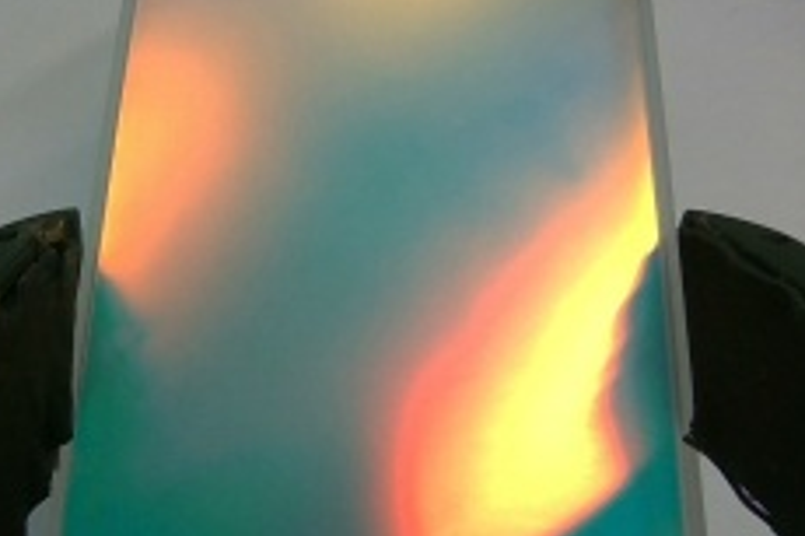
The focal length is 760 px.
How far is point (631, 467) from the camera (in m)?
0.08
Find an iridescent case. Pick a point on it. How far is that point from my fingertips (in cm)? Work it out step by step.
Where the fingertips would meet: pixel (369, 283), depth ≈ 11.4 cm
Iridescent case: pixel (379, 464), depth ≈ 8.4 cm
Forward = object depth - fingertip depth = 8.4 - 11.4 = -3.0 cm
Right of the fingertips ≈ -0.1 cm
Down from the fingertips ≈ 1.8 cm
Distance = sqrt(forward^2 + right^2 + down^2) = sqrt((-3.0)^2 + (-0.1)^2 + 1.8^2) = 3.5 cm
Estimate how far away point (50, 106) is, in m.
0.20
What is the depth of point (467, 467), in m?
0.08
